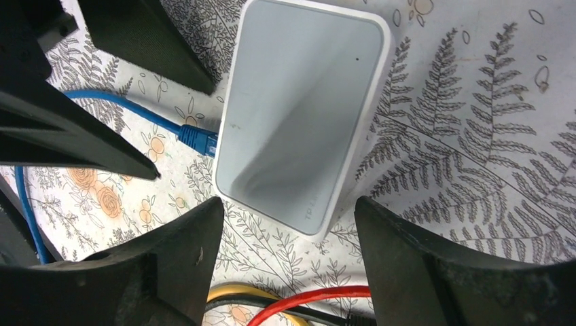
depth of the point at (412, 130)
=> 134 mm
depth of the point at (26, 127)
=> 114 mm
depth of the point at (39, 175)
=> 281 mm
depth of the point at (94, 90)
=> 219 mm
depth of the point at (208, 267)
=> 123 mm
depth of the point at (433, 306)
=> 69 mm
For the log: distance between the point at (412, 130) and the point at (94, 90)?
=> 224 mm
